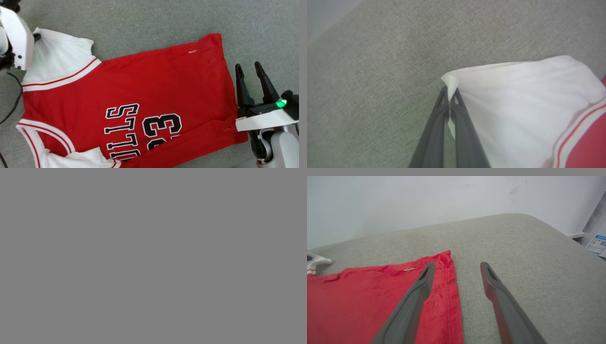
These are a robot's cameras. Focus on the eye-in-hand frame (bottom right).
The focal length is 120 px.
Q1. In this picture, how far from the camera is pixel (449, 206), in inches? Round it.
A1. About 20 inches from the camera.

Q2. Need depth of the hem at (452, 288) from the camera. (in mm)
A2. Close to 165 millimetres.

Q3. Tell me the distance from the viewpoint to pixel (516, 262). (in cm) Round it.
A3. It's about 19 centimetres away.

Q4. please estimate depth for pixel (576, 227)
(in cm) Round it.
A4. 65 centimetres, roughly.

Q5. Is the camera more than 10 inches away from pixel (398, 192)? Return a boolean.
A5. true

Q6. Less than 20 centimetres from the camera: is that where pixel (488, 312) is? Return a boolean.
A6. true

